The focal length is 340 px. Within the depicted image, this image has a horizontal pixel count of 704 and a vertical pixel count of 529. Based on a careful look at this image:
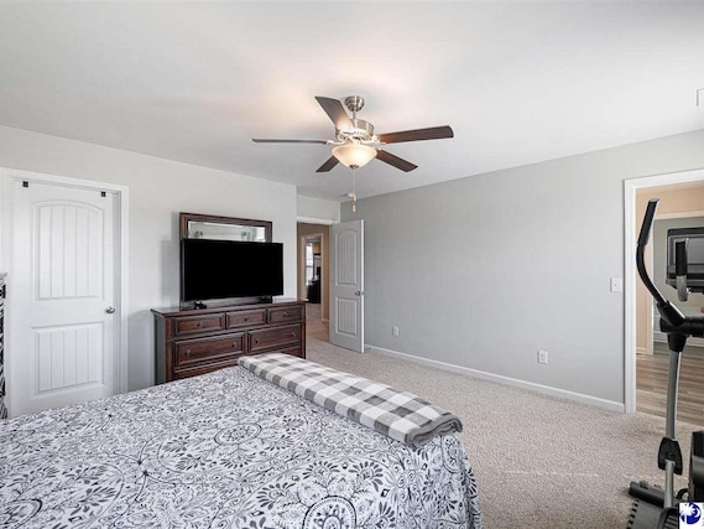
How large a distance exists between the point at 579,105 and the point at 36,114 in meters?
3.79

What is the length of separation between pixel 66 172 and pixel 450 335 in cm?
417

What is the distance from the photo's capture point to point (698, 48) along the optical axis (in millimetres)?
1652

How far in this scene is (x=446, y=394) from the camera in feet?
11.0

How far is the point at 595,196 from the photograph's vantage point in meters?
3.06

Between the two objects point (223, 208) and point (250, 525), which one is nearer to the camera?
point (250, 525)

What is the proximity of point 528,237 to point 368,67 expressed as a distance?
256 cm

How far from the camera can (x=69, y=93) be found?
2.17 m

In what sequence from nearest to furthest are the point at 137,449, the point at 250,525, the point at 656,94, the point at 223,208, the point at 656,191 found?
the point at 250,525 < the point at 137,449 < the point at 656,94 < the point at 223,208 < the point at 656,191

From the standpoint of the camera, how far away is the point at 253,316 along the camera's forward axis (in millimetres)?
3508

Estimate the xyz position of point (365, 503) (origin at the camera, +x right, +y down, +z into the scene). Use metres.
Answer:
(0.04, 0.70, 1.00)

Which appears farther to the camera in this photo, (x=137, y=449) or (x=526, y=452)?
(x=526, y=452)

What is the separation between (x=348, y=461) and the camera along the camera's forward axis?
109 centimetres

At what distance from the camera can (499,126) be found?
2589mm

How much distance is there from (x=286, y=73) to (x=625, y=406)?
3.71 metres

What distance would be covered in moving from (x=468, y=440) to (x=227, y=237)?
3.03 meters

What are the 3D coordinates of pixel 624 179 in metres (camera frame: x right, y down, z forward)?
(2.40, -0.75, 2.91)

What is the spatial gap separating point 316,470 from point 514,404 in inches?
106

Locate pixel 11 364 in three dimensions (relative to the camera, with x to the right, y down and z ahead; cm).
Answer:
(-265, 78, 272)

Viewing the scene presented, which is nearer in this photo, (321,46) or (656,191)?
(321,46)

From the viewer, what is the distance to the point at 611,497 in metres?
1.83

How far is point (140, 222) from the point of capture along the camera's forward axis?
10.9 feet

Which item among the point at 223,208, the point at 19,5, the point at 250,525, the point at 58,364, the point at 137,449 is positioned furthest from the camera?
the point at 223,208
